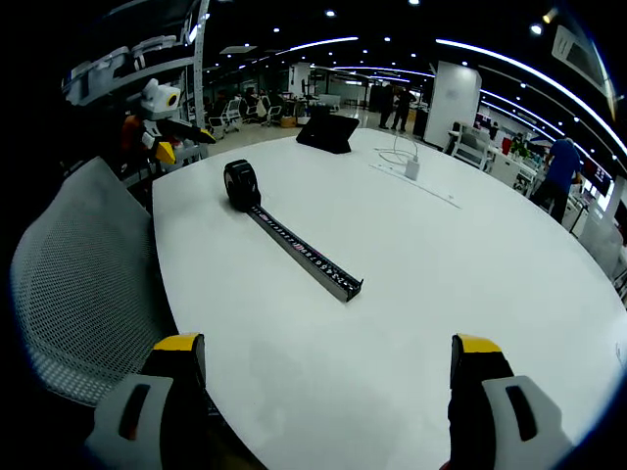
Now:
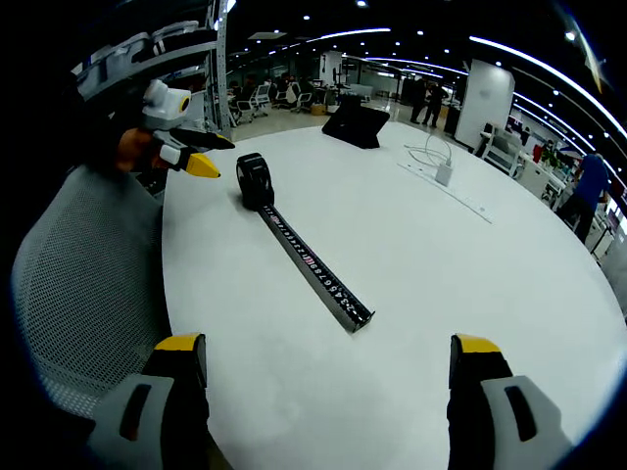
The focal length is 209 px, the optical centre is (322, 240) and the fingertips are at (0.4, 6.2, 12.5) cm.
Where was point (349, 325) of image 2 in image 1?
[342, 295]
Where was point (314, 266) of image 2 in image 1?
[305, 251]
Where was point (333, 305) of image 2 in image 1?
[325, 280]
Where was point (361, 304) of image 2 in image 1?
[350, 276]
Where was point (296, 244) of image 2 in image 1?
[286, 235]
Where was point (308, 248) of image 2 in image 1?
[296, 237]
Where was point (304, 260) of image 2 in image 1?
[294, 248]
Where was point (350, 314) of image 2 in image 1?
[341, 285]
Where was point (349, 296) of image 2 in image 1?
[338, 271]
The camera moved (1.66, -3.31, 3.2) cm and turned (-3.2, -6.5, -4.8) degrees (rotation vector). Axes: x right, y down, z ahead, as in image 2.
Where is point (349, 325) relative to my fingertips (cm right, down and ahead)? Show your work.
Match in image 1: (342, 295)
Lens distortion: too large to triangulate
Depth ≈ 19.7 cm
Right of the camera ≈ 2.8 cm
Down from the camera ≈ 8.6 cm
Offset = (right, down, depth) - fingertips = (2.8, 8.6, 19.7) - (0.4, 6.2, 12.5) = (2.4, 2.4, 7.2) cm
If I closed now, would that point be between the fingertips? no
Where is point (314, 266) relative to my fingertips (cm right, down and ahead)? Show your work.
Match in image 1: (305, 251)
Lens distortion: small
Without the rotation = (305, 251) rotated by (3.2, 6.5, 4.8) degrees = (328, 239)
Disparity in y = 239 - 266 = -27 px
Pixels from centre = 239 - 240 = -1 px
Depth = (focal length · move down - pixels from centre · move ahead) / disparity = (209 · (-3.31) - (-1) · 3.2) / (-27) = (-691.79 - (-3.2)) / (-27) = -688.59 / (-27) = 25.5 cm
Right of the camera = (x - centre x) · depth / focal length = (314 - 322) · 25.5 / 209 = -1.0 cm
Down from the camera = (y - centre y) · depth / focal length = (266 - 240) · 25.5 / 209 = 3.2 cm
Offset = (right, down, depth) - fingertips = (-1.0, 3.2, 25.5) - (0.4, 6.2, 12.5) = (-1.4, -3.0, 13.0) cm
If I closed now, would that point be between the fingertips? no
